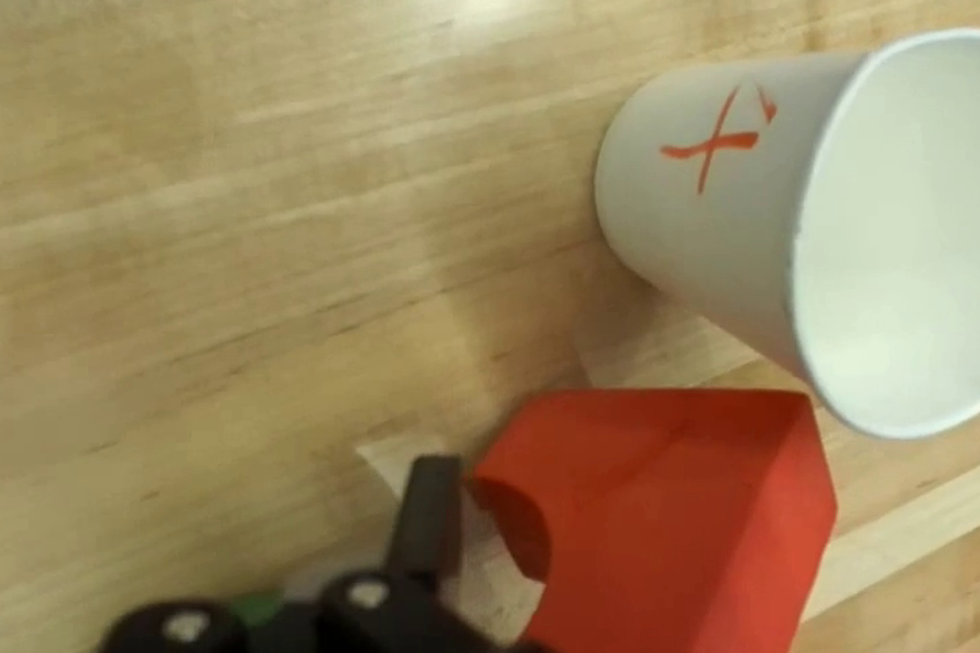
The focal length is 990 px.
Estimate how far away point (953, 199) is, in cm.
21.0
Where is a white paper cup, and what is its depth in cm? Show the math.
Pixel: (803, 149)
Edges: (824, 54), (878, 435)
Span in the image = √((878 - 824)² + (435 - 54)²) = 385 px
True span ≈ 7.3 cm
Depth = focal length · true span / span in the image = 990 · 7.3 / 385 = 18.8 cm
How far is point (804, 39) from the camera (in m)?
0.264
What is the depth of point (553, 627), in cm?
18.7
